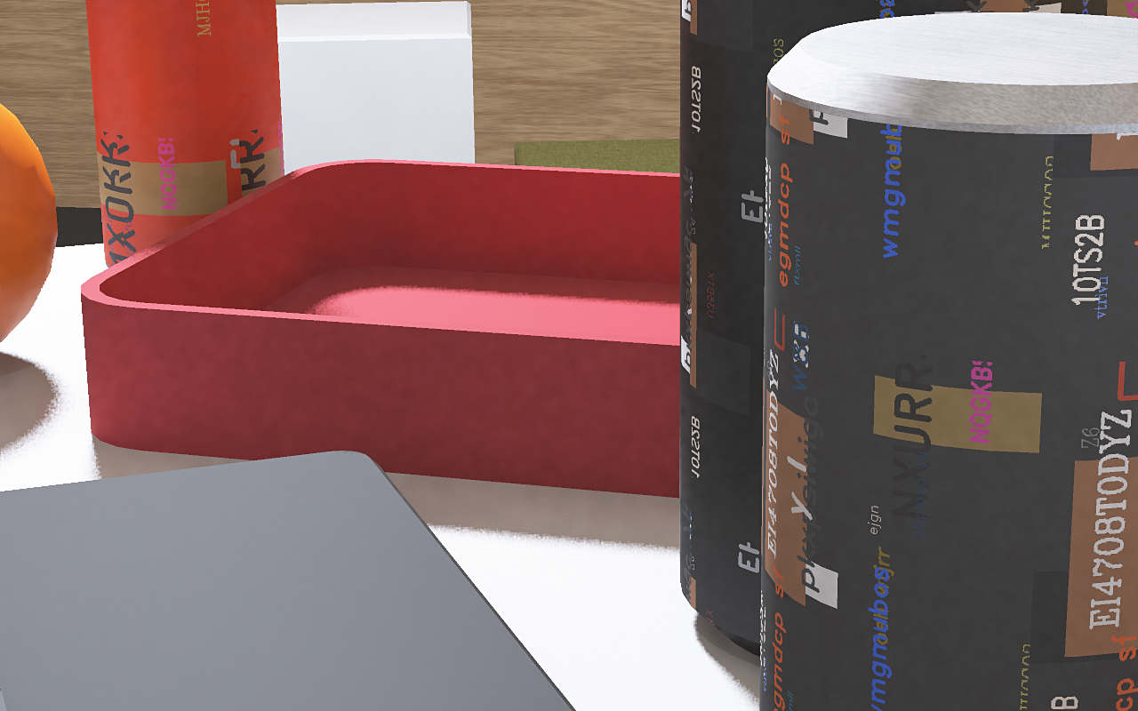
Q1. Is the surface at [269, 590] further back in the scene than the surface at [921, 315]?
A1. yes

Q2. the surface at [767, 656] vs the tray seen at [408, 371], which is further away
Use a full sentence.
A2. In this photo, of the surface at [767, 656] and the tray seen at [408, 371], the more distant one is the tray seen at [408, 371].

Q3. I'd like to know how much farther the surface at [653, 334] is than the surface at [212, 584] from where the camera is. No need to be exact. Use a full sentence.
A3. Along the optical axis, the surface at [653, 334] is offset behind the surface at [212, 584] by 18 cm.

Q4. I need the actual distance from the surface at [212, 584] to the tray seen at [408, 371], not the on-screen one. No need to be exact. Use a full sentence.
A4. Between the surface at [212, 584] and the tray seen at [408, 371], the distance is 10 cm.

